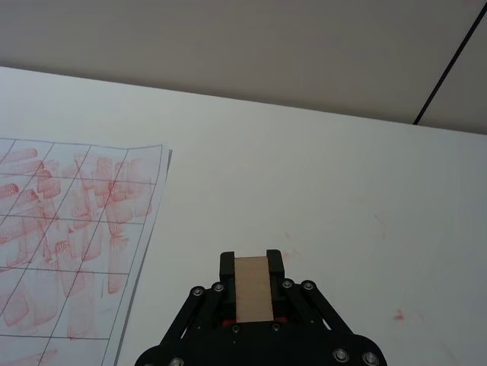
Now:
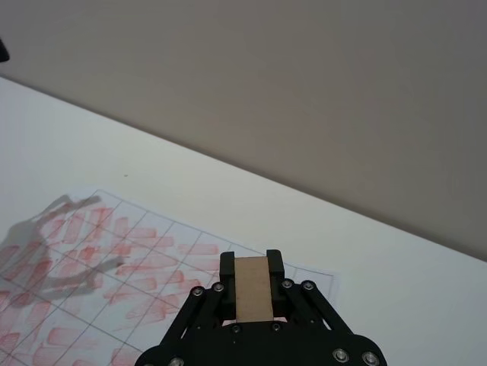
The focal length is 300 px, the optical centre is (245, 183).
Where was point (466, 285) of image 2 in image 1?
[289, 125]
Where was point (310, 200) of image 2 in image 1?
[142, 89]
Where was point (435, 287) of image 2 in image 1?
[264, 133]
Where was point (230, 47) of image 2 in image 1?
out of view
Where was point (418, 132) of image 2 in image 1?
out of view
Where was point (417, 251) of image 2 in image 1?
[249, 109]
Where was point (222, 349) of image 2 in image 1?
on the gripper
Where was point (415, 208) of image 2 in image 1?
[240, 72]
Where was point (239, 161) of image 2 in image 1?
[58, 68]
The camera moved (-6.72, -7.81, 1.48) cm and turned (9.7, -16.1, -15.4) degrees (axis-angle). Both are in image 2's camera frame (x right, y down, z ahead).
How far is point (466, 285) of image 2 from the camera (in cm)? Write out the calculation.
Match in image 1: (289, 125)
Lens distortion: small
Without the rotation = (289, 125) rotated by (-9.7, 16.1, 15.4) degrees = (387, 200)
Disparity in y = 200 - 285 = -85 px
Pixels from centre = 200 - 183 = 17 px
Depth = (focal length * move down - pixels from centre * move ahead) / disparity = (300 * (-7.81) - 17 * 1.48) / (-85) = (-2343 - 25.16) / (-85) = -2368.16 / (-85) = 27.9 cm
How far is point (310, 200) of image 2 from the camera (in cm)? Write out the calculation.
Match in image 1: (142, 89)
Lens distortion: small
Without the rotation = (142, 89) rotated by (-9.7, 16.1, 15.4) degrees = (251, 134)
Disparity in y = 134 - 200 = -66 px
Pixels from centre = 134 - 183 = -49 px
Depth = (focal length * move down - pixels from centre * move ahead) / disparity = (300 * (-7.81) - (-49) * 1.48) / (-66) = (-2343 - (-72.52)) / (-66) = -2270.48 / (-66) = 34.4 cm
